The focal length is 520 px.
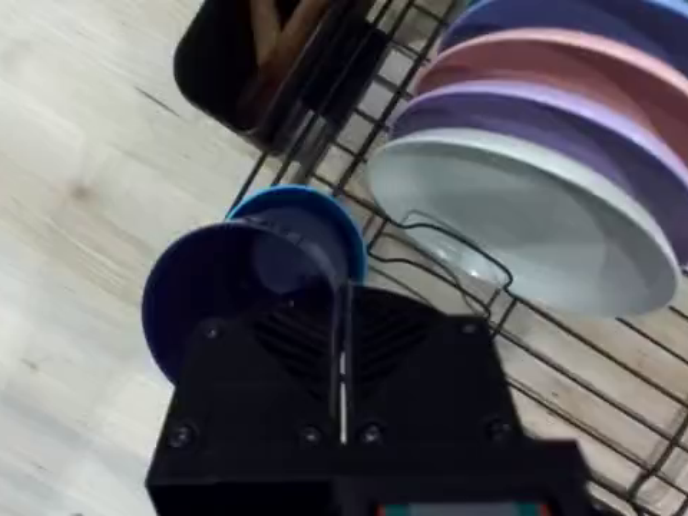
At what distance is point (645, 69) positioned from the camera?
212mm

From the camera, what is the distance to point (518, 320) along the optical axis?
15.44 inches

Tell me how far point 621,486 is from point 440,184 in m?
0.282

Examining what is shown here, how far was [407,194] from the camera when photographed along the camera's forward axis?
337 millimetres

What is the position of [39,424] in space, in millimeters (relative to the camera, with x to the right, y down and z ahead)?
(-222, 122, 379)

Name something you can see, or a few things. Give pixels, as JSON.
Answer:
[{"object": "navy cup", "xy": [221, 301]}]

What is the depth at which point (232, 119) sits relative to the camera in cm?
30.2

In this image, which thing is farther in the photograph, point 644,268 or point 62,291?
point 62,291

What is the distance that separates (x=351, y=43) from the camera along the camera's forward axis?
1.088 feet

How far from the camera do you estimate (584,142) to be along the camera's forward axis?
8.69 inches

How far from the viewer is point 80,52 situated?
1.189 ft

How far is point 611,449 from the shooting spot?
1.315ft

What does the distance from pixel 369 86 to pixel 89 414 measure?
12.31 inches

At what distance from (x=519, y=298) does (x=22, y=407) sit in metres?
0.370

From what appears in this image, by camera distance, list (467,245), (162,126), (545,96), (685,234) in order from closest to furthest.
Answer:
(545,96)
(685,234)
(467,245)
(162,126)

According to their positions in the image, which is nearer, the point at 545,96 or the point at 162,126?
the point at 545,96

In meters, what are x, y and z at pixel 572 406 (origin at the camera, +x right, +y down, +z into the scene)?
(0.171, 0.111, 0.398)

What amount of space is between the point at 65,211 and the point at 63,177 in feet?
0.080
